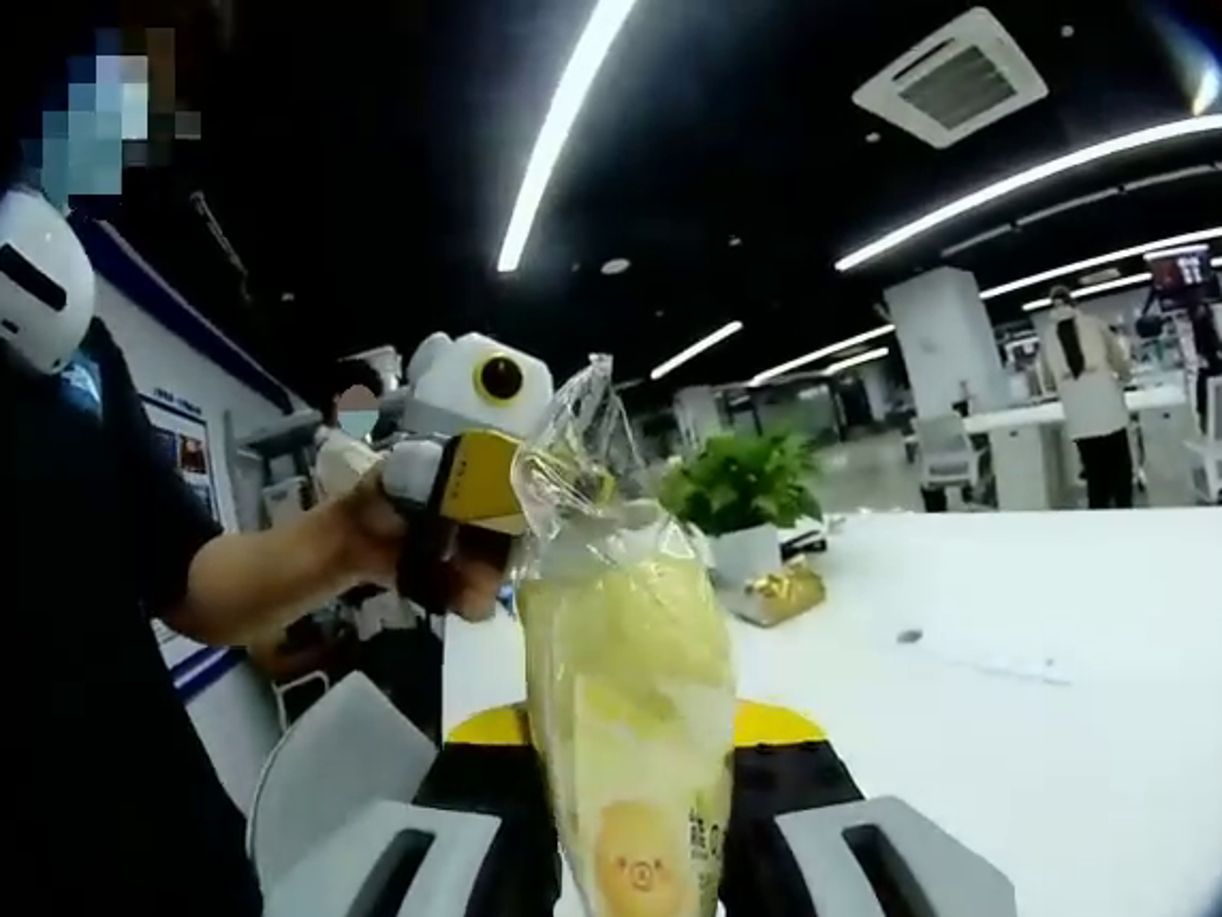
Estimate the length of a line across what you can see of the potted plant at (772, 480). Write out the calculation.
Actual size ≈ 27.3 cm
Endpoints: (707, 534), (810, 450)
Apparent size = √((810 − 707)² + (534 − 450)²) = 133 px
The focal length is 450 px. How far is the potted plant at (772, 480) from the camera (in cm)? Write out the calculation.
Distance from the camera = focal length × actual size / apparent size = 450 × 27.3 / 133 = 92.4 cm
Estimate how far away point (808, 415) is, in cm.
502.6
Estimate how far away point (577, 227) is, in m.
2.877
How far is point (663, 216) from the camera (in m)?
2.926
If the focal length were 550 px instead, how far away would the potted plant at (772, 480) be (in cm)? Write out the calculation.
Distance from the camera = focal length × actual size / apparent size = 550 × 27.3 / 133 = 112.9 cm
